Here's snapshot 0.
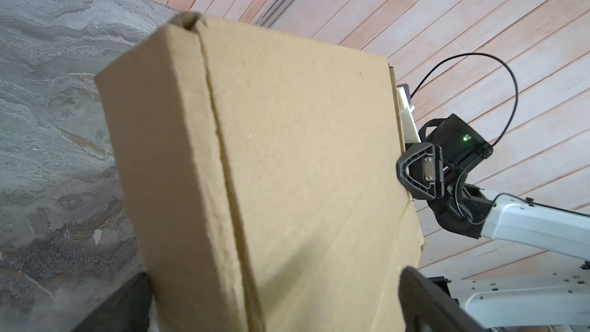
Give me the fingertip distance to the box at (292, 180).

Approximately 0.037 meters

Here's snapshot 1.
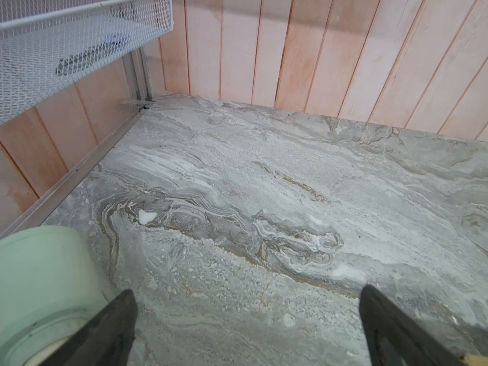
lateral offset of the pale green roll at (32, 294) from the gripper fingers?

Left: 0.111 meters

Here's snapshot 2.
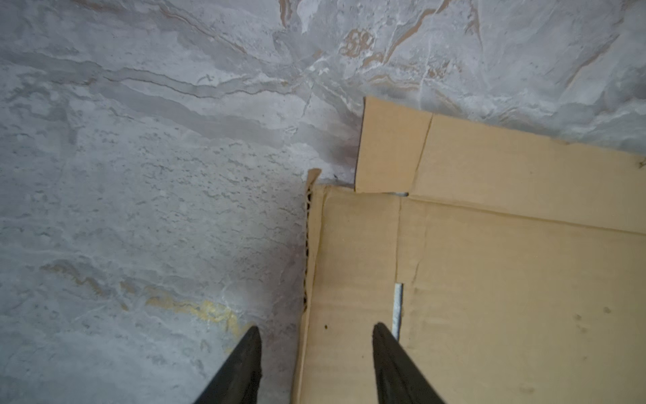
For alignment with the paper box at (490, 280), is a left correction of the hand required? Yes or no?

No

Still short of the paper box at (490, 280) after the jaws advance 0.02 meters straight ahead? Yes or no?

Yes

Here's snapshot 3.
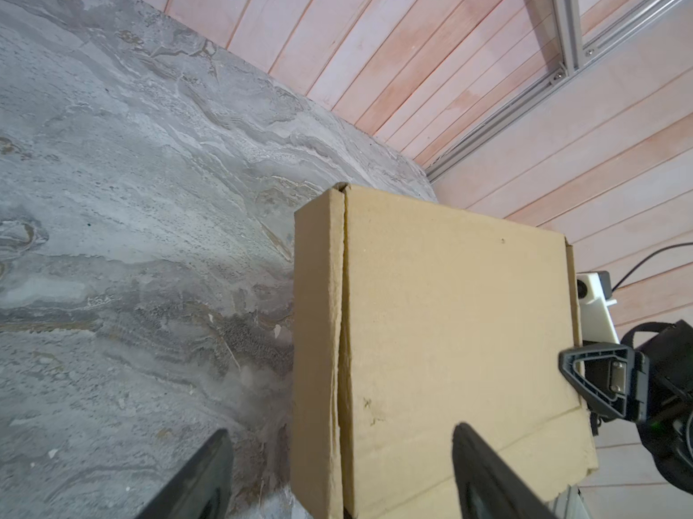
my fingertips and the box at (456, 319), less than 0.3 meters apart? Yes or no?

Yes

